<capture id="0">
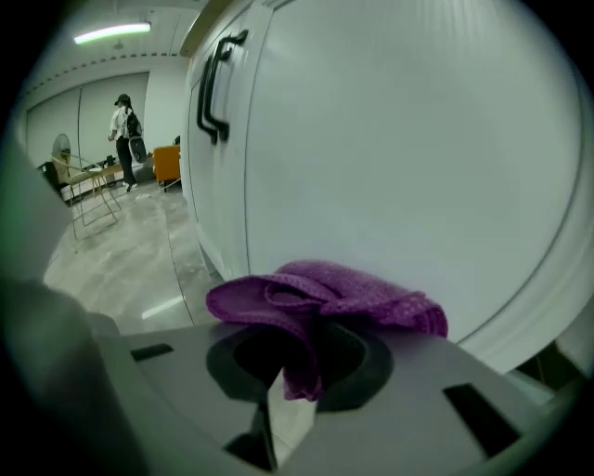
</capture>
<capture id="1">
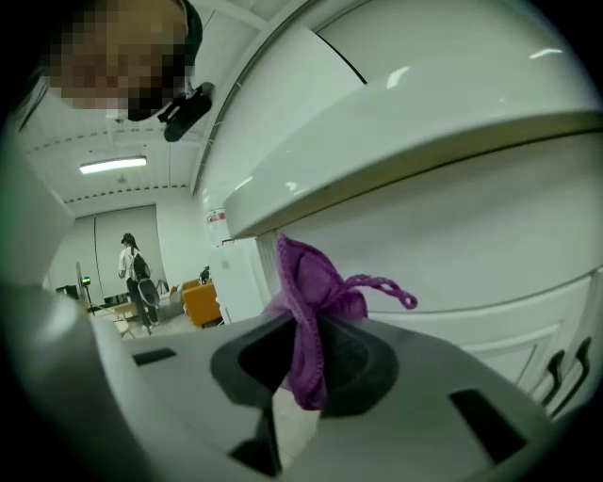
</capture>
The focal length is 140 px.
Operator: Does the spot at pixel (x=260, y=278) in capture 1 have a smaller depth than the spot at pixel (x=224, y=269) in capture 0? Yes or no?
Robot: no
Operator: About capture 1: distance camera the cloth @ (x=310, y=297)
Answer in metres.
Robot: 0.096 m
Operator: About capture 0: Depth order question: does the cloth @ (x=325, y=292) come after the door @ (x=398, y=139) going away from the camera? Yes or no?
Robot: yes
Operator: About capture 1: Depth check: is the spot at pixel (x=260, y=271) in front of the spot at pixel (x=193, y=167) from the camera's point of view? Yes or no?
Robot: yes
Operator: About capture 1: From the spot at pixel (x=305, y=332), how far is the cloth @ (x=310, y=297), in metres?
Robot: 0.025 m
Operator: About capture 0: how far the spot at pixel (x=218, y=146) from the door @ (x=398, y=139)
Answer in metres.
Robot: 0.172 m
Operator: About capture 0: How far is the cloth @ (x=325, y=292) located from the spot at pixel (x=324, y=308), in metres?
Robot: 0.011 m
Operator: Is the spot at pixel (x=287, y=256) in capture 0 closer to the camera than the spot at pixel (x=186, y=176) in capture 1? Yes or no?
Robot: yes
